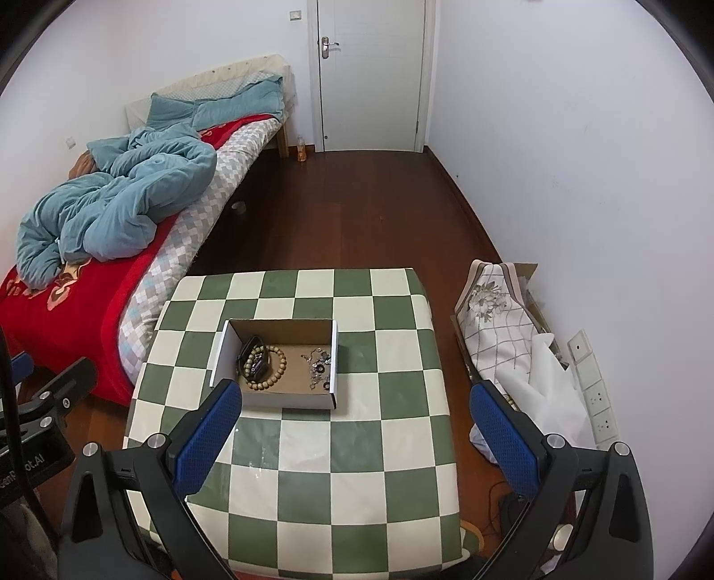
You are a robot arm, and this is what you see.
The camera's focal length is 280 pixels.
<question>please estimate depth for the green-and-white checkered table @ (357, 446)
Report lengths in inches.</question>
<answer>14.2 in</answer>
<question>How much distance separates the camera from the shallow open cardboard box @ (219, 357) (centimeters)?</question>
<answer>37.2 cm</answer>
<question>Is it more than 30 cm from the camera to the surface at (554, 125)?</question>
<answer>Yes</answer>
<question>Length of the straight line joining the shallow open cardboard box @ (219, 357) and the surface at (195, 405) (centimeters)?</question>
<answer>11.5 cm</answer>
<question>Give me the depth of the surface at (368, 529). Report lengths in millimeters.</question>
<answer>282 mm</answer>
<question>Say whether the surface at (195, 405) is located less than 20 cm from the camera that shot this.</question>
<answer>No</answer>
